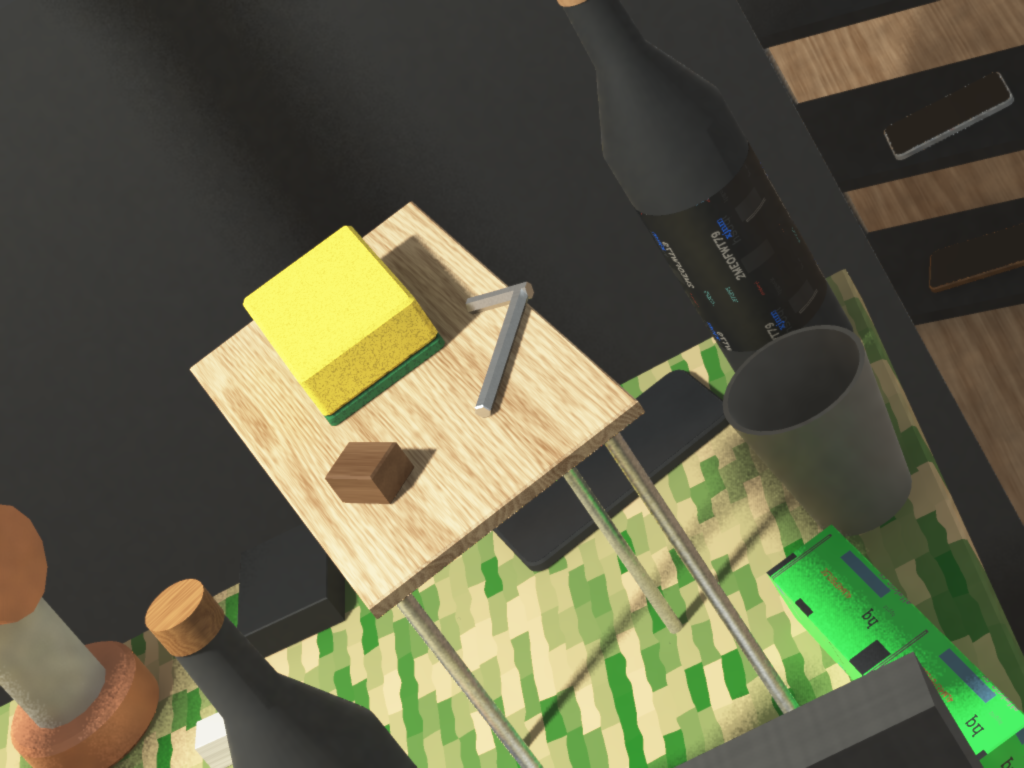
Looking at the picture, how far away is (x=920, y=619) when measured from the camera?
4.005 ft

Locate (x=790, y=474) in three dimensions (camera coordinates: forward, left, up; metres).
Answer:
(1.322, -0.150, -0.049)

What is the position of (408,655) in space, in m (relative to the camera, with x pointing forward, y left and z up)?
(1.472, 0.062, -0.163)

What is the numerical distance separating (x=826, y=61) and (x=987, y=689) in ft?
7.646

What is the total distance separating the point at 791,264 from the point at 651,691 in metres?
0.269

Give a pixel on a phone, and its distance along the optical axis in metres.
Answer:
[654, 444], 1.490 metres

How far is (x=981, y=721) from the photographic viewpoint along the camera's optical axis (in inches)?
45.31

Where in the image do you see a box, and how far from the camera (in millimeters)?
[288,591], 1543 millimeters

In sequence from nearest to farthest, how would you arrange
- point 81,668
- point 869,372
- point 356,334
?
point 356,334, point 869,372, point 81,668

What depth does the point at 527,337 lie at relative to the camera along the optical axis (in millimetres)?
1086

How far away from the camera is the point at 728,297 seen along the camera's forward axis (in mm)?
1429

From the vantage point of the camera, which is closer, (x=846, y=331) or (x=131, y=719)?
(x=846, y=331)

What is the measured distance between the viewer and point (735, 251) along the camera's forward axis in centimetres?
140.9

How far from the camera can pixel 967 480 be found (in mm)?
2065

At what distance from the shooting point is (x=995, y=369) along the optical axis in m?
2.741

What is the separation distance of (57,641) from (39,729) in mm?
67

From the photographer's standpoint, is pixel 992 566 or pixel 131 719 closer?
pixel 131 719

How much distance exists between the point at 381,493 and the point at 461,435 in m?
0.045

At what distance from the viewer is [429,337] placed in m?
1.109
